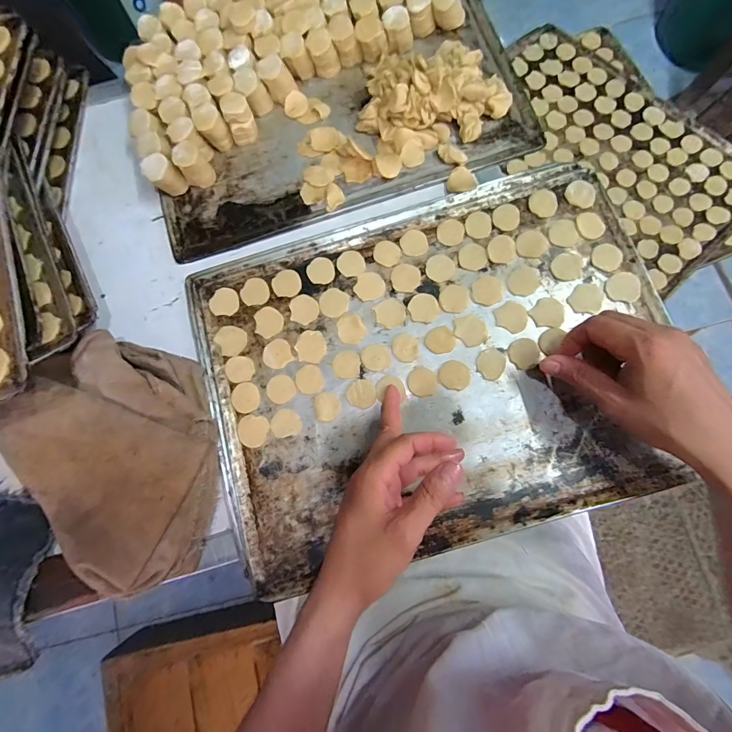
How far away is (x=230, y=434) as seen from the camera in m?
0.38

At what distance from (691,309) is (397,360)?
1.32m

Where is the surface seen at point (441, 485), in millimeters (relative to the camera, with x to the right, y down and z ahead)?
(55, 88, 278)

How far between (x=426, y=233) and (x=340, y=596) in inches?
13.92

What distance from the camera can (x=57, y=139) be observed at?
47.4 cm

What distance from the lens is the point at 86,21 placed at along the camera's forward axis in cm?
119.0

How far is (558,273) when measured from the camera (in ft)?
1.30

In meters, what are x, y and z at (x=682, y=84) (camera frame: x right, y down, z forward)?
(1.213, -1.078, 1.445)

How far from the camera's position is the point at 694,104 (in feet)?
4.33

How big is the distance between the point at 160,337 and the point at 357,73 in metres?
0.41

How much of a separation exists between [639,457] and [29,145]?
72.5cm

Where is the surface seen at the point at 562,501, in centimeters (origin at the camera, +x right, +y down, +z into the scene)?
(18.2, 12.6, 34.9)

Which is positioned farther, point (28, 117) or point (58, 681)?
point (58, 681)

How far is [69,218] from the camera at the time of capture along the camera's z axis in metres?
0.45

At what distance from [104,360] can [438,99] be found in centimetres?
46.0

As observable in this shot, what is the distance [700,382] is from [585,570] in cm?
31.7

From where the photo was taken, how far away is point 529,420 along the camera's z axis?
1.214ft

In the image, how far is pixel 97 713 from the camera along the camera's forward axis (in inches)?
39.49

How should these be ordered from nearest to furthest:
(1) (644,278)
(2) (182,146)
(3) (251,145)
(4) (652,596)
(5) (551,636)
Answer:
(5) (551,636) < (1) (644,278) < (2) (182,146) < (3) (251,145) < (4) (652,596)

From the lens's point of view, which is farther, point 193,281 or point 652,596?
point 652,596

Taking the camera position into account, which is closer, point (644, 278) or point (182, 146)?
point (644, 278)

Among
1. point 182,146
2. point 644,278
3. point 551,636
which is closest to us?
point 551,636

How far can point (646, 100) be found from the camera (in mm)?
607
